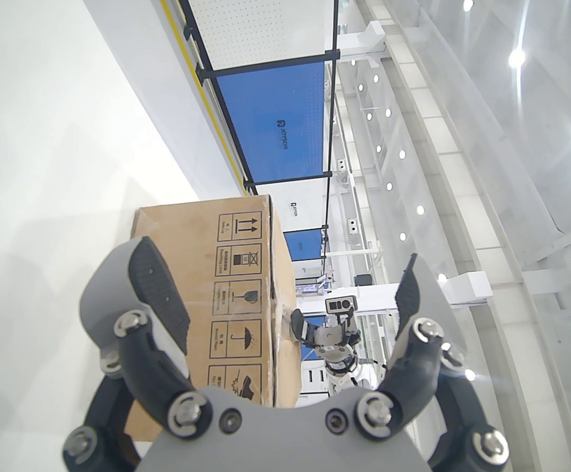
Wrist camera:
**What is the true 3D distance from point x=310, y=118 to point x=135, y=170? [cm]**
243.4

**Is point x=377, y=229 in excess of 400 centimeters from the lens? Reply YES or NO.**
YES

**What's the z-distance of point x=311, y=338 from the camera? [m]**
0.488

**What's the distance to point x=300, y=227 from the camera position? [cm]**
418.8

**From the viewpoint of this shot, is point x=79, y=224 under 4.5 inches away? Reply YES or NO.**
NO

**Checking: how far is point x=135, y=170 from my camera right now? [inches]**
11.9

